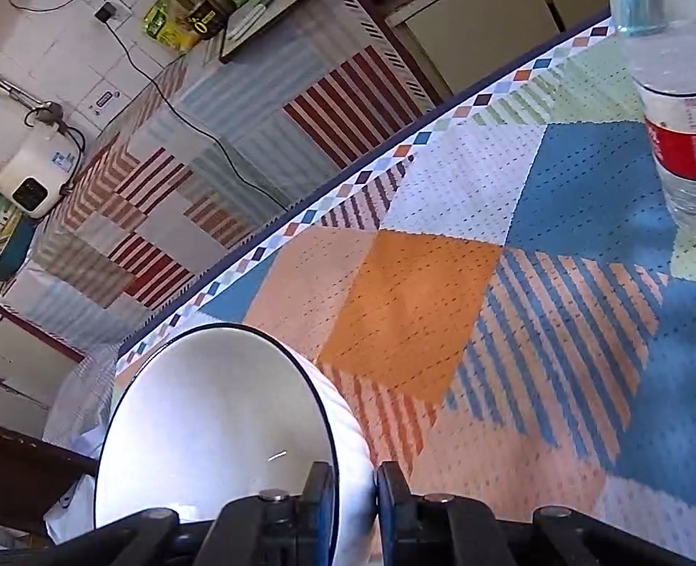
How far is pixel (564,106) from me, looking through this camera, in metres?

0.407 metres.

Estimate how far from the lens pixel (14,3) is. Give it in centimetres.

Roughly 122.4 centimetres from the viewpoint.

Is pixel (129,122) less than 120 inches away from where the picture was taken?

Yes

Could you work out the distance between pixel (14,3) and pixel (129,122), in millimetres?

Around 596 millimetres.

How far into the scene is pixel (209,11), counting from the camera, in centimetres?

Pixel (209,11) sits about 129.3 centimetres away.

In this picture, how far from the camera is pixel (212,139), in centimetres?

It's roughly 123.7 centimetres from the lens.

